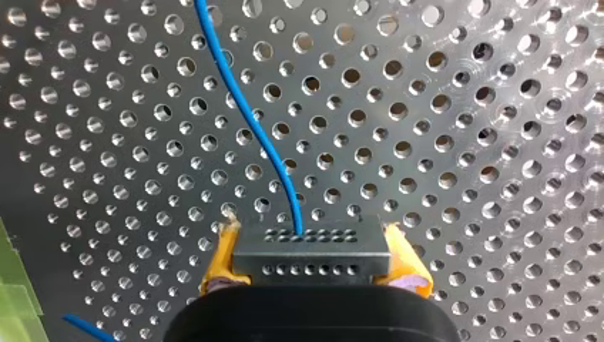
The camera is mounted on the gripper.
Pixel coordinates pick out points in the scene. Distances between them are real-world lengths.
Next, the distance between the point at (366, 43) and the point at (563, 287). 171 mm
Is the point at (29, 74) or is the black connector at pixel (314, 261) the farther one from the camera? the point at (29, 74)
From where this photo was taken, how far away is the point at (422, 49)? 200 mm
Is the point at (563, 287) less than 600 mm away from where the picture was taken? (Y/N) Y
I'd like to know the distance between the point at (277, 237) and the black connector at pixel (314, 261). 13 mm
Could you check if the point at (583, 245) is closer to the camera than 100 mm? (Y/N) N
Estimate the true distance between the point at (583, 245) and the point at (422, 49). 135 mm
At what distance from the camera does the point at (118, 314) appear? 284 mm
